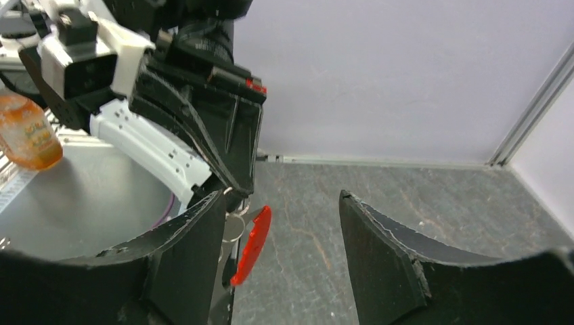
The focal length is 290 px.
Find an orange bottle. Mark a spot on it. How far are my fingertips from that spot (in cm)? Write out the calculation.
Where the fingertips would meet: at (282, 196), depth ≈ 15.0 cm
Orange bottle: at (30, 145), depth ≈ 60.1 cm
Forward = object depth - fingertip depth = 60.1 - 15.0 = 45.1 cm
Right of the fingertips ≈ -52.6 cm
Down from the fingertips ≈ -5.3 cm
Total distance = √(forward² + right² + down²) = √(45.1² + (-52.6)² + (-5.3)²) = 69.5 cm
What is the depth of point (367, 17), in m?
0.60
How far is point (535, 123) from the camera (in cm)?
74.3
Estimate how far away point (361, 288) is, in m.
0.11
